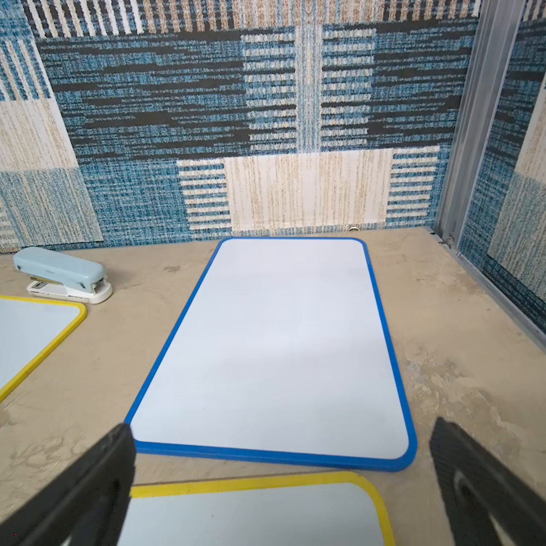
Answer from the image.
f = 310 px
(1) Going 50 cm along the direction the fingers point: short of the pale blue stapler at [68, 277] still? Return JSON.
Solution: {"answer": false}
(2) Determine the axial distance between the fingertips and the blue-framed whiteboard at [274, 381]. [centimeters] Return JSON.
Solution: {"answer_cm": 12.9}
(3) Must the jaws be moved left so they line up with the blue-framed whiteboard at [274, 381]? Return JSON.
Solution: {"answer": true}
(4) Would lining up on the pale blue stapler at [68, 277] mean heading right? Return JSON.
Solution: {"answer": false}
